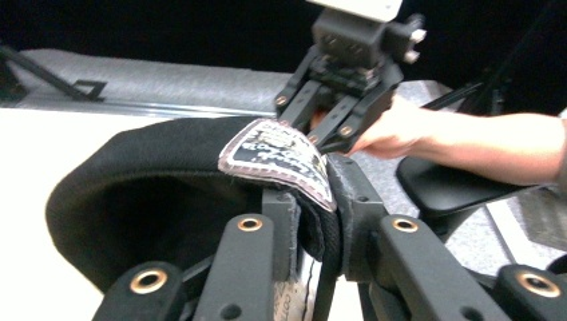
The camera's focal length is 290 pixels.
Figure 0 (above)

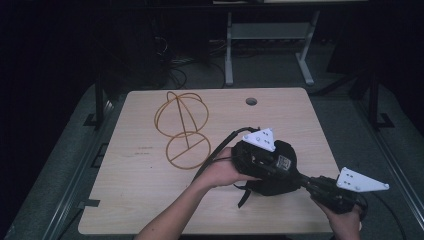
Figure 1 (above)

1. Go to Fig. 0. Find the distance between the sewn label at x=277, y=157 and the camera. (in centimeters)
8.7
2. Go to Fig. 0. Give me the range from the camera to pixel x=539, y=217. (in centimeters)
122.5
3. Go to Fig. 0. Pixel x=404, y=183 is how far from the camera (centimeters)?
37.0
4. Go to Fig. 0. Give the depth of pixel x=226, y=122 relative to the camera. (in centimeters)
9.9
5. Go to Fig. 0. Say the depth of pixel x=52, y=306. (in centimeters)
24.4
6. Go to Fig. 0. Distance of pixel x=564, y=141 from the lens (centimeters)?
32.1
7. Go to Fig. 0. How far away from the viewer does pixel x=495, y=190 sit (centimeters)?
35.1
